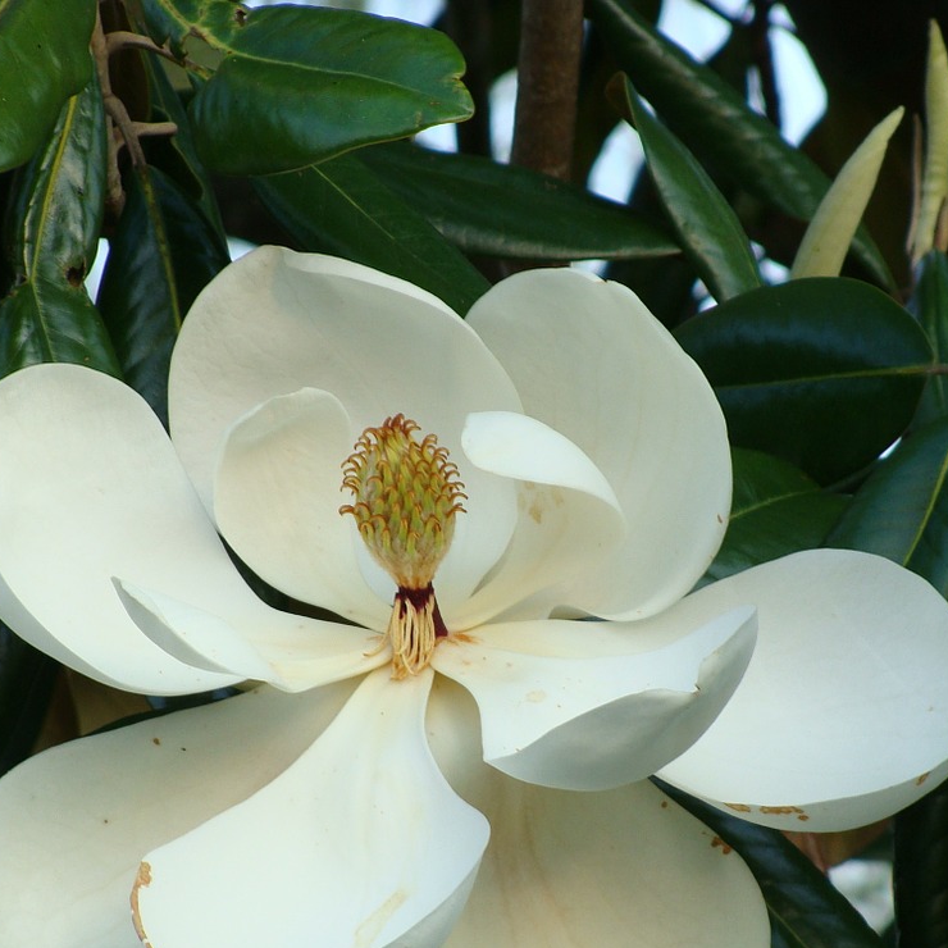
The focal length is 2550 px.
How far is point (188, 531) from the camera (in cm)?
54.0
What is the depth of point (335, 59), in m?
0.527
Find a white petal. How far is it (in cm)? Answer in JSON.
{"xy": [103, 841], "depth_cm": 50.5}
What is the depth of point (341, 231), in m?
0.619
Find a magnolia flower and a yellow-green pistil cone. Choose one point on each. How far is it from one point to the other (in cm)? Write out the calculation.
Magnolia flower: at (422, 677), depth: about 52.3 cm
Yellow-green pistil cone: at (404, 527), depth: about 52.4 cm
Difference in the image plane: about 3.1 cm
Depth difference = 52.4 - 52.3 = 0.1 cm
Straight-line distance = sqrt(difference in the image plane^2 + depth difference^2) = sqrt(3.1^2 + 0.1^2) = 3.1 cm
